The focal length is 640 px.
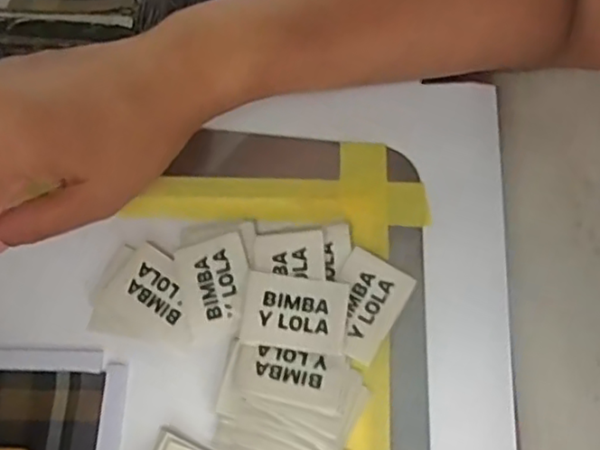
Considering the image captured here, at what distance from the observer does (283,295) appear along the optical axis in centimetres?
30.6

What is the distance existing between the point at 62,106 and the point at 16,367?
131 mm

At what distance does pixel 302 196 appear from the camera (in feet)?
1.102

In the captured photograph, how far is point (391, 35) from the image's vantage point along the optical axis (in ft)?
1.005

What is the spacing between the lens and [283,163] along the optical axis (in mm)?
345

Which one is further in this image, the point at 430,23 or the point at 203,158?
the point at 203,158

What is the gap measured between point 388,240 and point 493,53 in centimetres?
10.9

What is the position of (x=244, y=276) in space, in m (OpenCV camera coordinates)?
(-0.027, 0.025, 0.311)

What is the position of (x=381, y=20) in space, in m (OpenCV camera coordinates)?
(0.039, -0.097, 0.305)

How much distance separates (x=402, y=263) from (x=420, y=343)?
1.57 inches

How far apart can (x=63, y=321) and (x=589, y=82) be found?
31.2 cm

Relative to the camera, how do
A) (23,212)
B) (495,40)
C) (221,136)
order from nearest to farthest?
1. (23,212)
2. (495,40)
3. (221,136)

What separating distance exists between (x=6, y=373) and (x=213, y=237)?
11.9 cm

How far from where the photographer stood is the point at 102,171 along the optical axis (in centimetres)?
27.5

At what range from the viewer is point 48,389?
1.003 feet

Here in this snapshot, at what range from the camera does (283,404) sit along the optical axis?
0.284 meters

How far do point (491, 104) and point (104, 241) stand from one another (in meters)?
0.221

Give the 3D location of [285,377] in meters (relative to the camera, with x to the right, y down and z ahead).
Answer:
(-0.007, 0.069, 0.291)

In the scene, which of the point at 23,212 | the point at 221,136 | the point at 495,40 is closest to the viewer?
the point at 23,212

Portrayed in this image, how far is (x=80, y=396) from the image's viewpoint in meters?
0.304

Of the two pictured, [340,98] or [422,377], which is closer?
[422,377]

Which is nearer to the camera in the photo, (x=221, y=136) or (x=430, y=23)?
(x=430, y=23)

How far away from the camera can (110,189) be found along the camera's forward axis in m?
0.280
